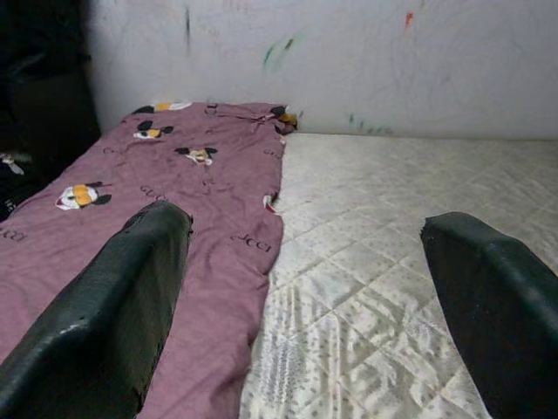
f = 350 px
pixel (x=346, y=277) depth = 26.1 in.
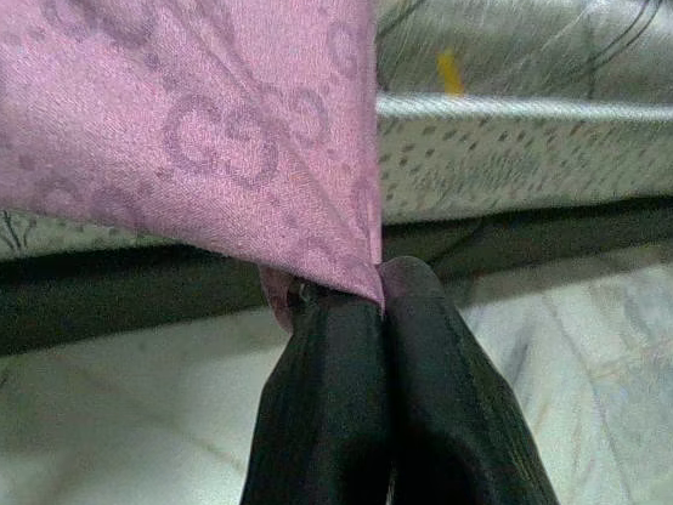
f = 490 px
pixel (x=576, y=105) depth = 12.2 in.
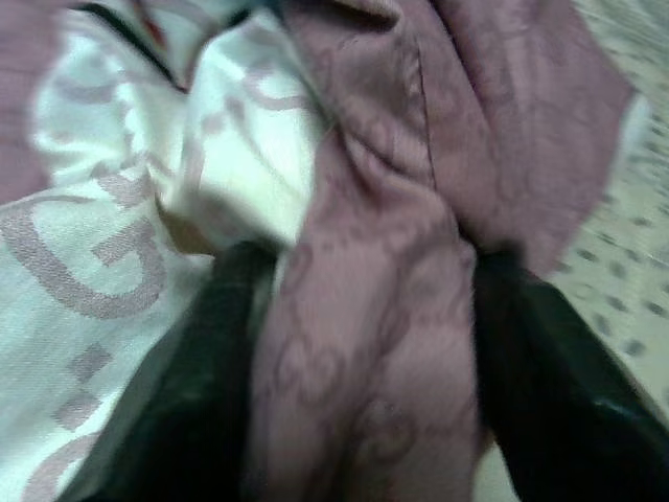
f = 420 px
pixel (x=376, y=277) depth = 2.7 in.
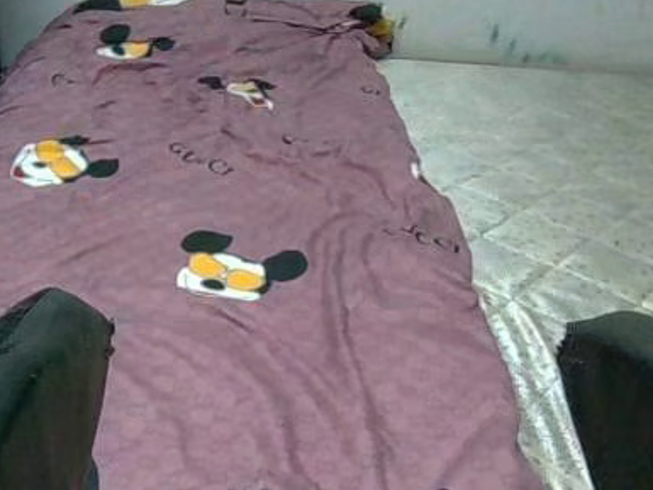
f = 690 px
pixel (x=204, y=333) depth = 24.5 in.
